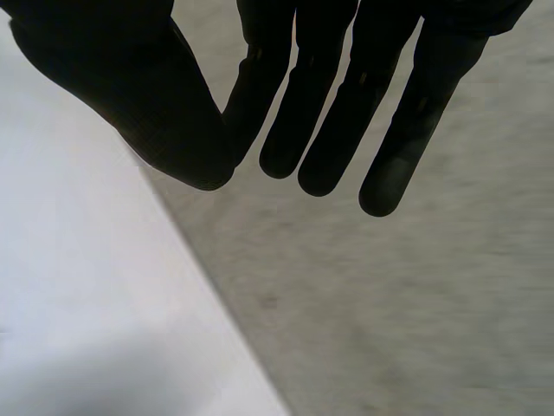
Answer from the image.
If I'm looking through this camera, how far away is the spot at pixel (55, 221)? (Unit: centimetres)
39.7 centimetres.
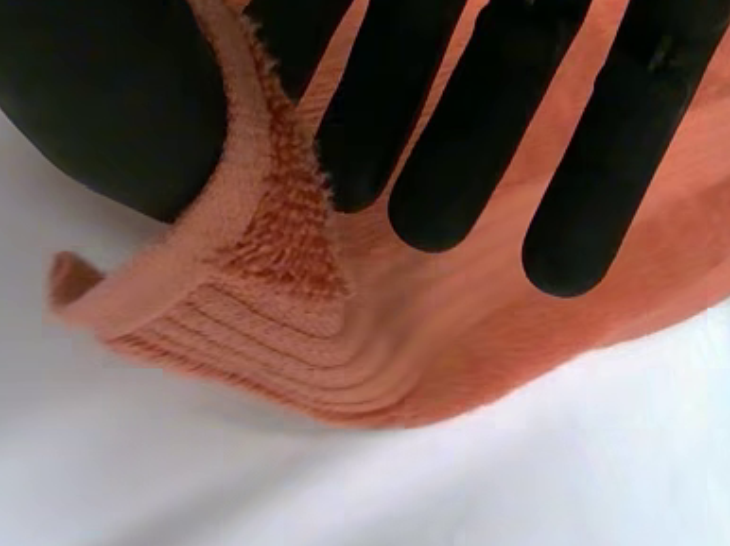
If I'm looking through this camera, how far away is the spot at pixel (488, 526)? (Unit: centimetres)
23.3 centimetres.
